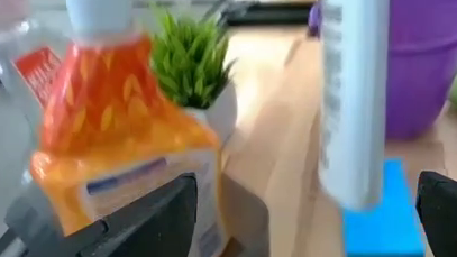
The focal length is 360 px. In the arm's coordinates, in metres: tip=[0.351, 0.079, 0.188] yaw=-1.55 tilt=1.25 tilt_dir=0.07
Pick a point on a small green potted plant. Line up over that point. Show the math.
Small green potted plant: at (189, 65)
Spot straight below the gripper: below the image
Error right in the image ≈ -0.109 m
Error up in the image ≈ 0.239 m
Image right, in the arm's axes = (cos(yaw), sin(yaw)) = (cos(-1.55), sin(-1.55)) = (0.021, -1.000)
Image up, in the arm's axes = (-sin(yaw), cos(yaw)) = (1.000, 0.021)
Move = error right · image right + error up · image up = -0.109 · (0.021, -1.000) + 0.239 · (1.000, 0.021) = (0.237, 0.114) m
Target = tip + move = (0.351, 0.079) + (0.237, 0.114) = (0.588, 0.193) m
Distance to move = √(0.237² + 0.114²) = 0.263 m
Lined up to begin with (within 0.02 m)? 0.263 ≥ 0.02, so no
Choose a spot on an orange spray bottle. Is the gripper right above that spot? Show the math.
Orange spray bottle: at (121, 141)
Spot straight below the gripper: below the image
Error right in the image ≈ -0.106 m
Error up in the image ≈ 0.081 m
Image right, in the arm's axes = (cos(yaw), sin(yaw)) = (cos(-1.55), sin(-1.55)) = (0.021, -1.000)
Image up, in the arm's axes = (-sin(yaw), cos(yaw)) = (1.000, 0.021)
Move = error right · image right + error up · image up = -0.106 · (0.021, -1.000) + 0.081 · (1.000, 0.021) = (0.079, 0.108) m
Target = tip + move = (0.351, 0.079) + (0.079, 0.108) = (0.430, 0.187) m
Distance to move = √(0.079² + 0.108²) = 0.134 m
Lined up (within 0.02 m)? 0.134 ≥ 0.02, so no
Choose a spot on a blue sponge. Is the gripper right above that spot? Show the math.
Blue sponge: at (381, 230)
Spot straight below the gripper: below the image
Error right in the image ≈ 0.050 m
Error up in the image ≈ 0.108 m
Image right, in the arm's axes = (cos(yaw), sin(yaw)) = (cos(-1.55), sin(-1.55)) = (0.021, -1.000)
Image up, in the arm's axes = (-sin(yaw), cos(yaw)) = (1.000, 0.021)
Move = error right · image right + error up · image up = 0.050 · (0.021, -1.000) + 0.108 · (1.000, 0.021) = (0.109, -0.048) m
Target = tip + move = (0.351, 0.079) + (0.109, -0.048) = (0.460, 0.031) m
Distance to move = √(0.109² + (-0.048)²) = 0.119 m
Lined up (within 0.02 m)? 0.119 ≥ 0.02, so no
